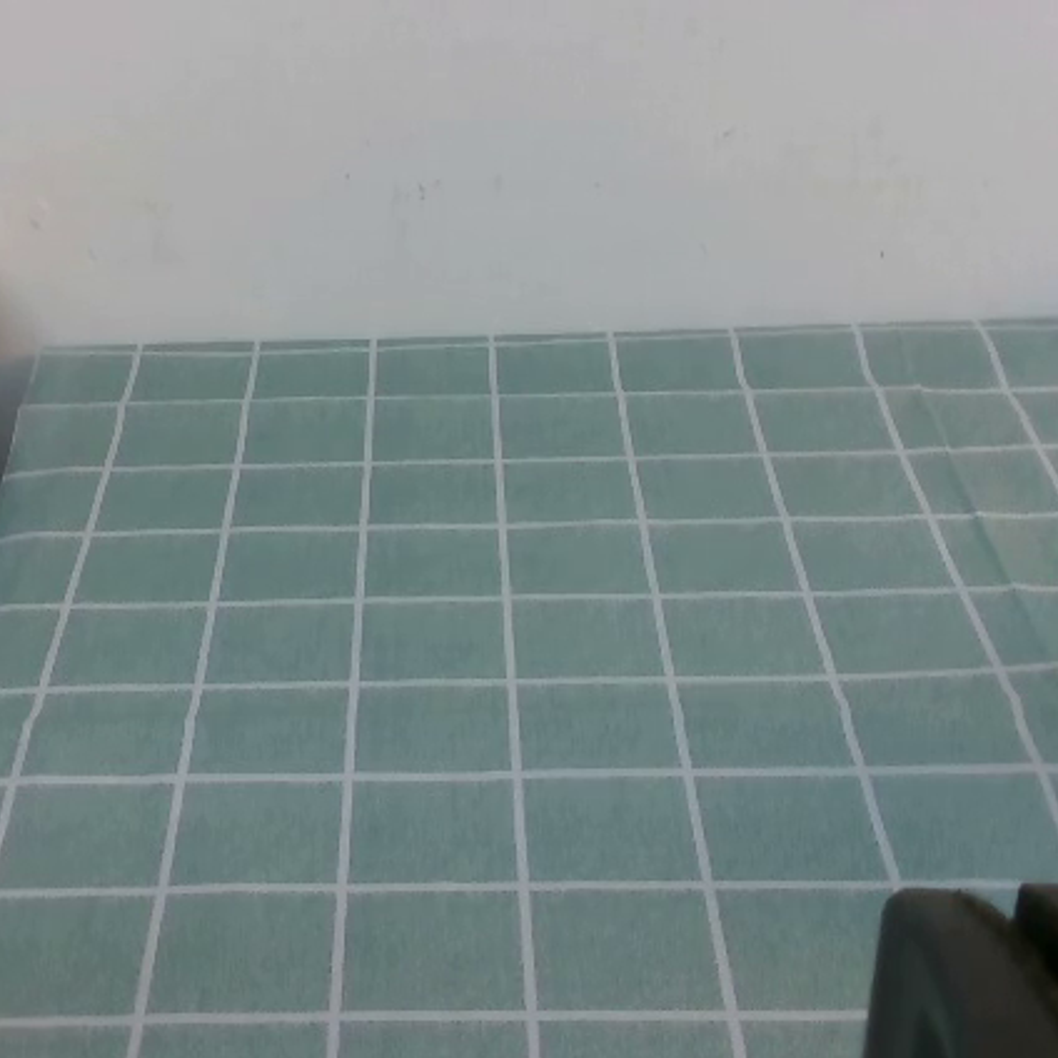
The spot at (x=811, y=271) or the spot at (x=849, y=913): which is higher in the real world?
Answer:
the spot at (x=811, y=271)
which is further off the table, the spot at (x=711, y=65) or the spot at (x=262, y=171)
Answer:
the spot at (x=711, y=65)
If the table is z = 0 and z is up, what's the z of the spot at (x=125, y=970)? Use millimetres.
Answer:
about 0 mm
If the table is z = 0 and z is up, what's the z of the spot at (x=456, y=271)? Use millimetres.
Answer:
about 28 mm
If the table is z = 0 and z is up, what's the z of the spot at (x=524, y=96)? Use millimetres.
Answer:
about 98 mm
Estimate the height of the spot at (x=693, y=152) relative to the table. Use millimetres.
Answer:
about 74 mm
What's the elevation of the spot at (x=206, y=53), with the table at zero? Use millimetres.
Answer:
about 117 mm
